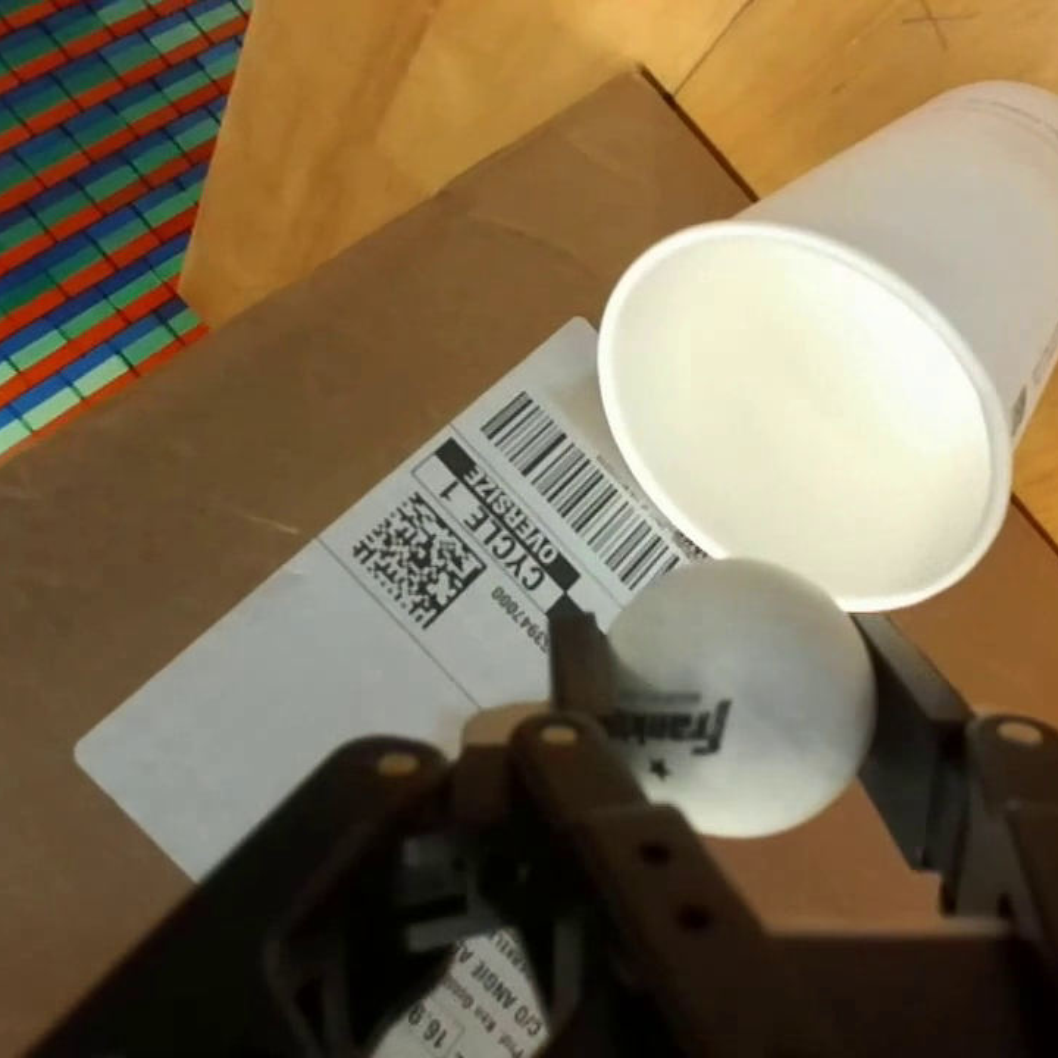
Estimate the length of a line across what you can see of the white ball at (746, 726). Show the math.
Physical size ≈ 3.8 cm
Edge pixels: (730, 562), (757, 837)
Size in pixels = √((757 − 730)² + (837 − 562)²) = 276 px
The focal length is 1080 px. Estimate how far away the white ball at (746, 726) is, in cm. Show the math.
Depth = focal length × physical size ÷ size in pixels = 1080 × 3.8 ÷ 276 = 14.9 cm
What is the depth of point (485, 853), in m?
0.12
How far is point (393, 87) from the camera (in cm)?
38.0
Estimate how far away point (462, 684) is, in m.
0.22
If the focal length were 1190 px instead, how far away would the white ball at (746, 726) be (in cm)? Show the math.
Depth = focal length × physical size ÷ size in pixels = 1190 × 3.8 ÷ 276 = 16.4 cm
